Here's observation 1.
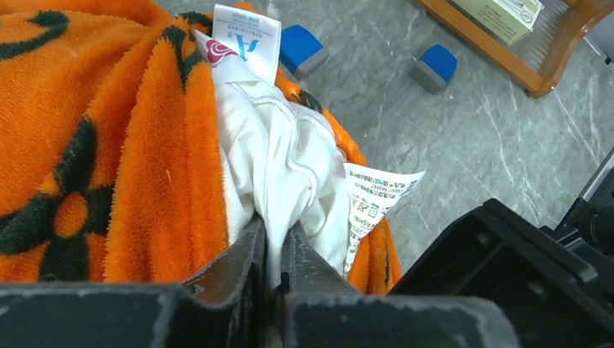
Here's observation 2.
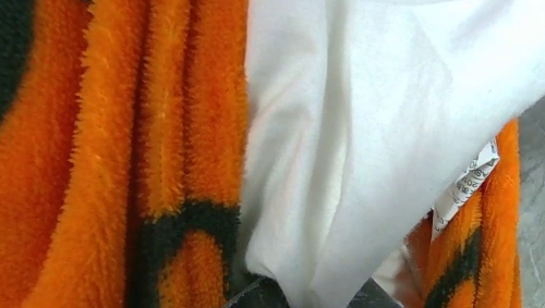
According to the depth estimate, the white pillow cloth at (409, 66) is 10.2 centimeters from the camera.
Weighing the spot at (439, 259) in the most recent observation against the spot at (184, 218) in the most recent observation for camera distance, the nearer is the spot at (184, 218) in the most recent observation.
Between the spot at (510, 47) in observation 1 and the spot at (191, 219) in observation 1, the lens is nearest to the spot at (191, 219) in observation 1.
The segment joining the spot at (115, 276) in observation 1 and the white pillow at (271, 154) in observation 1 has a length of 6.9 centimeters.
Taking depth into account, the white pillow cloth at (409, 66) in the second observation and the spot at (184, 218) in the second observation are 6.1 centimeters apart.
